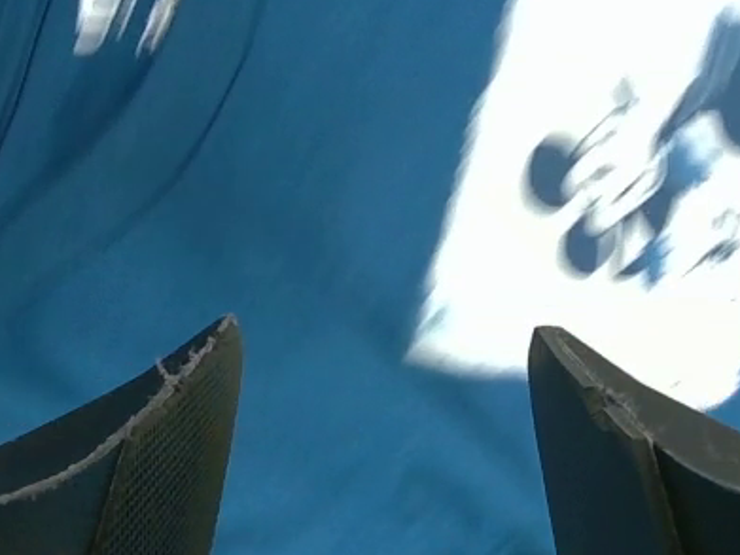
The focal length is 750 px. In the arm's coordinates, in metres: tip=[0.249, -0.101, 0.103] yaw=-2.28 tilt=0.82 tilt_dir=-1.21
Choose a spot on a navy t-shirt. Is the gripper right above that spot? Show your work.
Navy t-shirt: at (407, 78)
Where the gripper would land: (257, 261)
Offset right in the picture ≈ 0.050 m
Offset up in the picture ≈ 0.055 m
Picture right, in the arm's axes = (cos(yaw), sin(yaw)) = (cos(-2.28), sin(-2.28)) = (-0.651, -0.759)
Picture up, in the arm's axes = (-sin(yaw), cos(yaw)) = (0.759, -0.651)
Move = offset right × picture right + offset up × picture up = 0.050 × (-0.651, -0.759) + 0.055 × (0.759, -0.651) = (0.009, -0.074) m
Goal = tip + move = (0.249, -0.101) + (0.009, -0.074) = (0.258, -0.175) m
Length of the move = √(0.009² + (-0.074)²) = 0.075 m
Lined up (within 0.02 m)? 0.075 ≥ 0.02, so no
